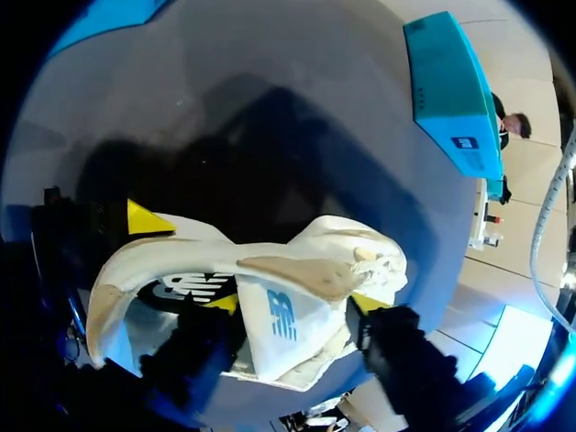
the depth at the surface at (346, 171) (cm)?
~20.5 centimetres.
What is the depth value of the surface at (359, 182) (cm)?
~21.5 centimetres.
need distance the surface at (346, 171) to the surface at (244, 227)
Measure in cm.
~12.5 centimetres.
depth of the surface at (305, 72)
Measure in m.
~0.164 metres.
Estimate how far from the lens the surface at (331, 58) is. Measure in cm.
~17.1 centimetres.
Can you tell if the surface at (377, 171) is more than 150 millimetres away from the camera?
Yes.
